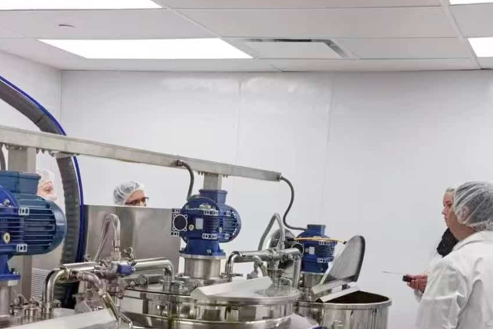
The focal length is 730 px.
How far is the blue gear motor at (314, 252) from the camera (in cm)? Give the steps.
Opposite edges: (317, 224), (317, 273)
True size ~ 22.1 cm
Size in pixels = 273 - 224 = 49 px
Distance = focal length * true size / size in pixels = 730 * 22.1 / 49 = 329.2 cm
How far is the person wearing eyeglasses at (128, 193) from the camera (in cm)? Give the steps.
Opposite edges: (113, 194), (146, 194)
True size ~ 19.2 cm
Size in pixels = 146 - 113 = 33 px
Distance = focal length * true size / size in pixels = 730 * 19.2 / 33 = 424.7 cm
